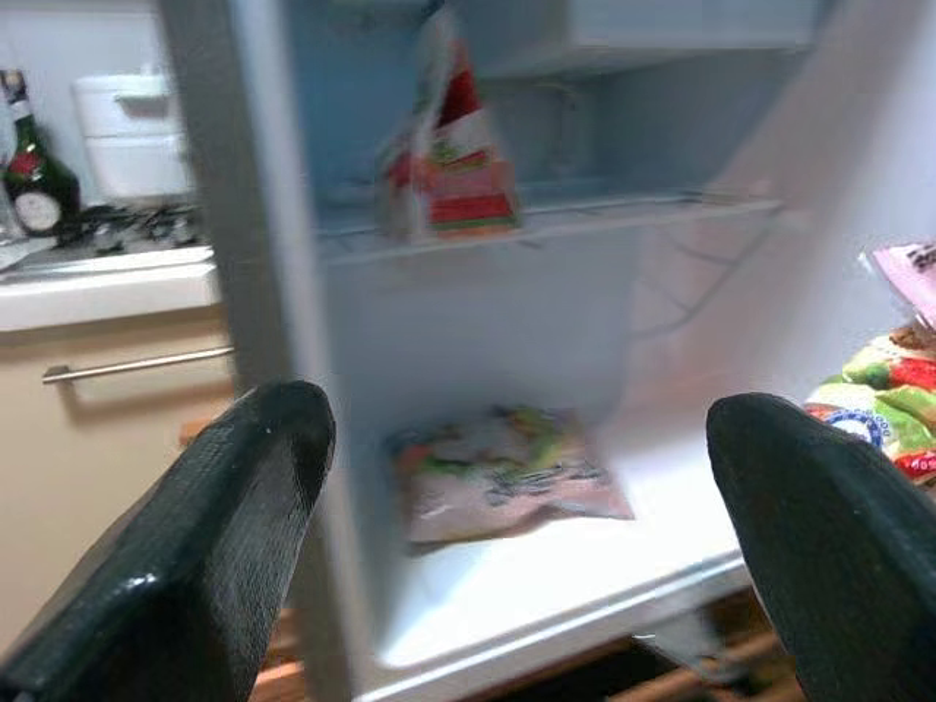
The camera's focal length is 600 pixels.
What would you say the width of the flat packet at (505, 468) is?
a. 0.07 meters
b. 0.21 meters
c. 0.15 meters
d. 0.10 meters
c.
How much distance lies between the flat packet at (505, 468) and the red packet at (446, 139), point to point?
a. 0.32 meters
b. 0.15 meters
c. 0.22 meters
c.
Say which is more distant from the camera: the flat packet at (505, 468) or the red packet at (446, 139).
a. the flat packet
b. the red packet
a.
